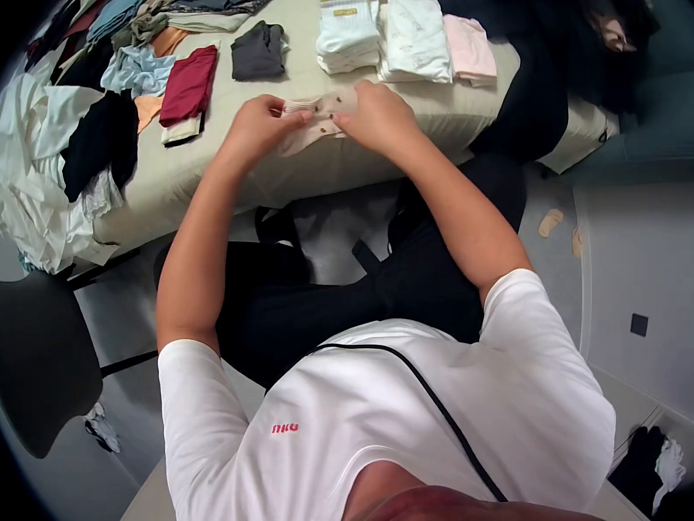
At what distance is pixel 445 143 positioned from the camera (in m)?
0.449

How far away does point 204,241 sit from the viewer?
290 millimetres

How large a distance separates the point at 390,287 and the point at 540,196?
0.935 m

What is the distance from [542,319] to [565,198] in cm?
101.8

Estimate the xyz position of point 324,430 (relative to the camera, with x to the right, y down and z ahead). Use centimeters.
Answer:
(-2.5, 15.9, 21.4)

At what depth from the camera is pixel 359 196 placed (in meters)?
1.329

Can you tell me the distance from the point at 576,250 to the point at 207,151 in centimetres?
138.6

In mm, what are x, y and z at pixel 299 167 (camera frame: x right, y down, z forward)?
(-89, -168, 460)

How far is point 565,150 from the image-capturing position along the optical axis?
1.656 feet

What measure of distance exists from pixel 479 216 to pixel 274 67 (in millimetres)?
393

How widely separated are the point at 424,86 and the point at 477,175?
7.14 inches

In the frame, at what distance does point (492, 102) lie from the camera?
0.375 metres

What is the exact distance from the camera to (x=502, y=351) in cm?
23.6

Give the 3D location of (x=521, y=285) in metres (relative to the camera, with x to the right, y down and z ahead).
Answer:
(0.217, 0.032, 0.280)

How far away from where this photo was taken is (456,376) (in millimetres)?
228

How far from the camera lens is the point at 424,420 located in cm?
19.9

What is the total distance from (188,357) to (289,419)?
0.443 feet

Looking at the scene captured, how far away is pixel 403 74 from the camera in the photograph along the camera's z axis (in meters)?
0.330
